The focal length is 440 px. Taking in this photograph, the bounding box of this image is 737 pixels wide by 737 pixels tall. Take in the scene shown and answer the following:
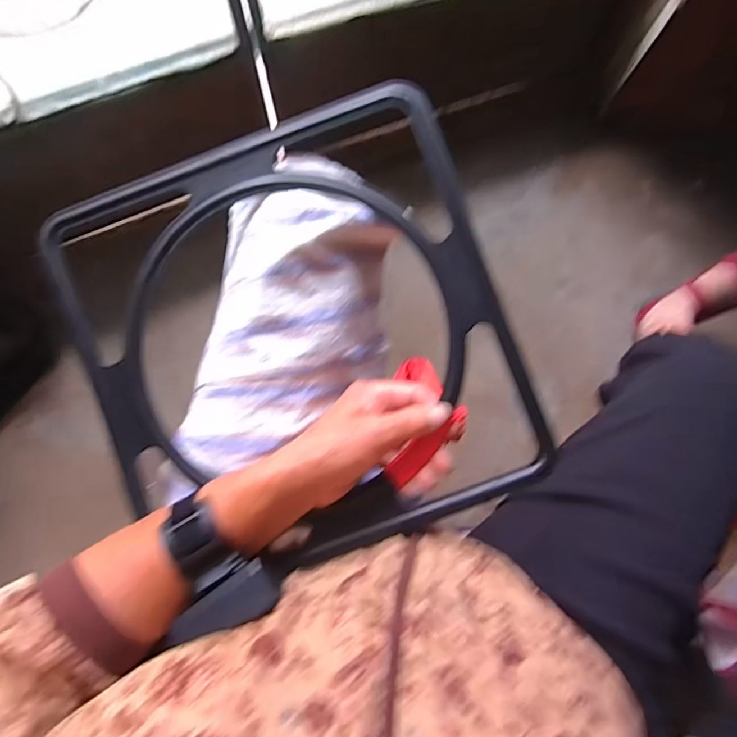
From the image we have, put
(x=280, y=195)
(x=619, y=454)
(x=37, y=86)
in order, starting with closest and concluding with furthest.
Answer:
(x=280, y=195) < (x=619, y=454) < (x=37, y=86)

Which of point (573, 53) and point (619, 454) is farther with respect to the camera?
point (573, 53)

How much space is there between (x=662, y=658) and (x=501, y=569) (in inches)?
5.51

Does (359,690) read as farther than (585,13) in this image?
No

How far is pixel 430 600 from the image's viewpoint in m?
0.287

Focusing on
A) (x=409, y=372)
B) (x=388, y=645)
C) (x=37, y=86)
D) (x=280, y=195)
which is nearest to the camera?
(x=388, y=645)

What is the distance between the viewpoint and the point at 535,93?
102.7 centimetres

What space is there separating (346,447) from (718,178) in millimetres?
973

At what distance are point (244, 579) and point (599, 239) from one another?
99.2cm

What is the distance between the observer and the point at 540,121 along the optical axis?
3.407ft

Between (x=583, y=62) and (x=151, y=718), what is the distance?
3.962ft

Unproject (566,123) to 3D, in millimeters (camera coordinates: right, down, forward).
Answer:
(441, -546, 989)

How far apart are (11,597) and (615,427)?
1.682 feet

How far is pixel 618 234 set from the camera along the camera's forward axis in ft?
3.081

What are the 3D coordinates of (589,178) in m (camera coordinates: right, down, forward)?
(0.483, -0.416, 0.971)

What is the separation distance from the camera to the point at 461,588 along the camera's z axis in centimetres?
31.2

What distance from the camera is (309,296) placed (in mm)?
345

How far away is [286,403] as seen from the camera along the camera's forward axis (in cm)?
34.6

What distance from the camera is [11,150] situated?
2.440 feet

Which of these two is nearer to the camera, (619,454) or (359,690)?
(359,690)

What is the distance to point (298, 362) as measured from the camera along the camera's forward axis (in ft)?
1.129

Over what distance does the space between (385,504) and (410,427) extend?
7.6 centimetres

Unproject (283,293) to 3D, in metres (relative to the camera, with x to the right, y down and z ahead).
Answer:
(-0.065, -0.057, 0.338)
